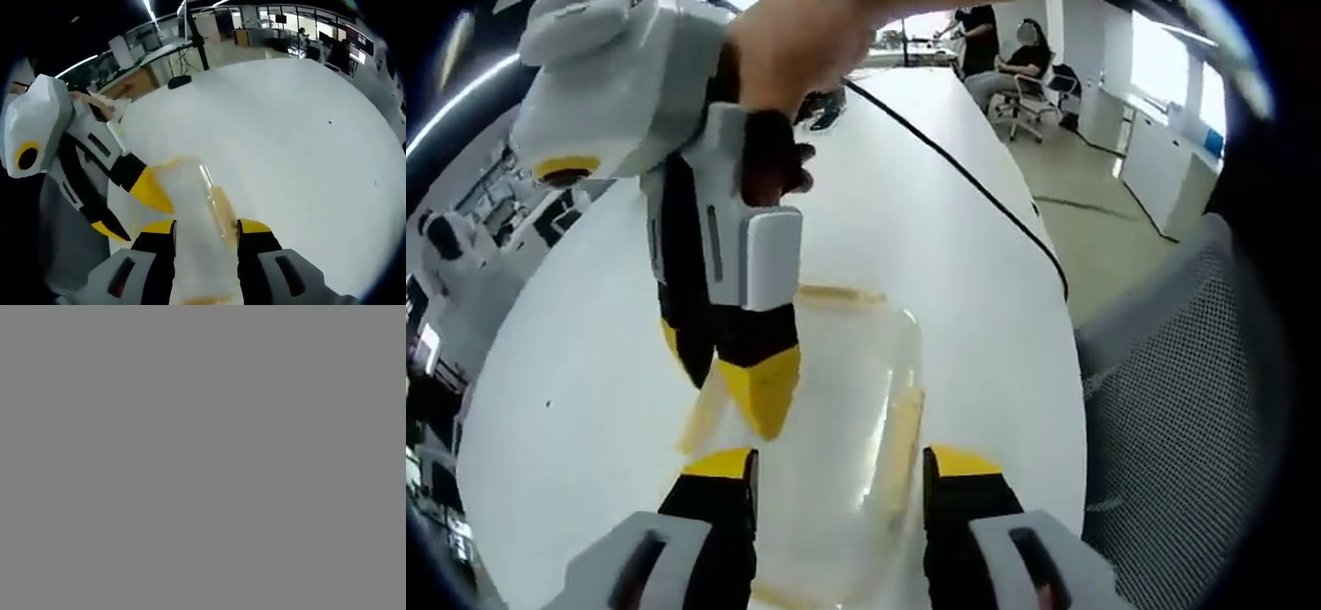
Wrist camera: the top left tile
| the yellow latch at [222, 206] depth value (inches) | 7.7 |
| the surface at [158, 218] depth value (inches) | 8.1 |
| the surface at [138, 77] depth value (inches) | 56.8 |
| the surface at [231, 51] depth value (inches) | 122.2 |
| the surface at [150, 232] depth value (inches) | 3.0 |
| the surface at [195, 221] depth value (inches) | 7.6 |
